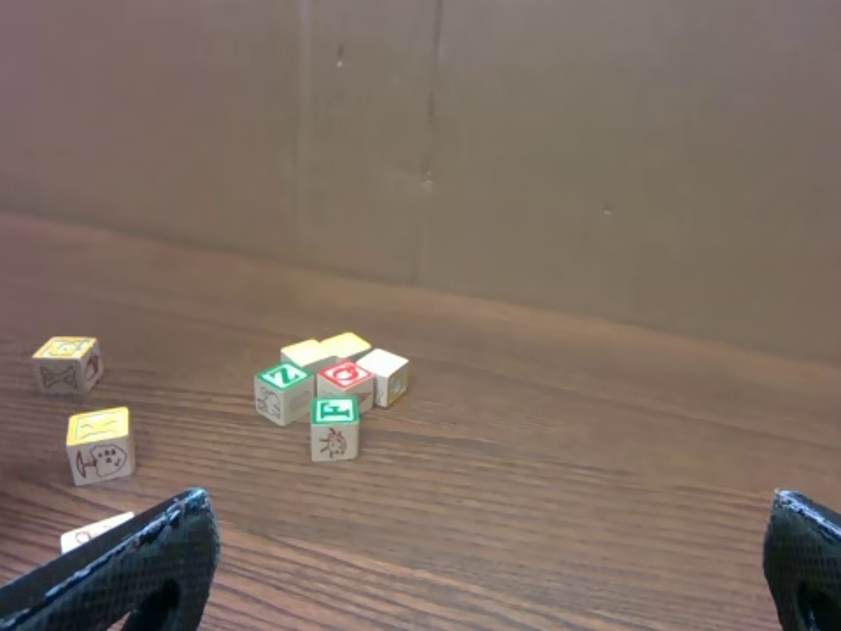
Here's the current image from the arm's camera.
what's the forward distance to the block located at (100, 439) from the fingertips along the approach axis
19.2 cm
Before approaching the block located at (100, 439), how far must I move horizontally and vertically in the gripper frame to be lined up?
Left by 22.4 cm / down by 13.0 cm
